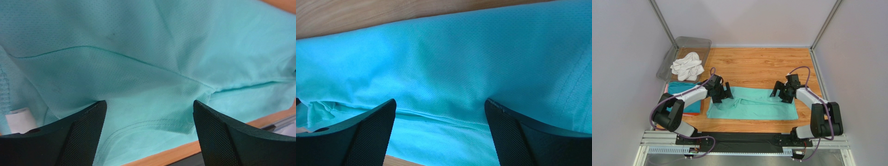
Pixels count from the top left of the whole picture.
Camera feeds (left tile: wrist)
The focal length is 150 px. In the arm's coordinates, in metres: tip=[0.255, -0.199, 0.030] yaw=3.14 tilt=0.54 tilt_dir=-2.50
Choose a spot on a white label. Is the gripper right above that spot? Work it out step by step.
White label: pixel (21, 119)
Spot straight below the gripper: (142, 94)
Gap right in the image ≈ -0.110 m
Gap up in the image ≈ 0.001 m
Image right, in the arm's axes = (cos(yaw), sin(yaw)) = (cos(3.14), sin(3.14)) = (-1.000, 0.002)
Image up, in the arm's axes = (-sin(yaw), cos(yaw)) = (-0.002, -1.000)
Move = gap right · image right + gap up · image up = -0.110 · (-1.000, 0.002) + 0.001 · (-0.002, -1.000) = (0.110, -0.001) m
Target = tip + move = (0.255, -0.199) + (0.110, -0.001) = (0.365, -0.200) m
Length of the move = √(0.110² + (-0.001)²) = 0.110 m
Lined up (within 0.02 m)? 0.110 ≥ 0.02, so no
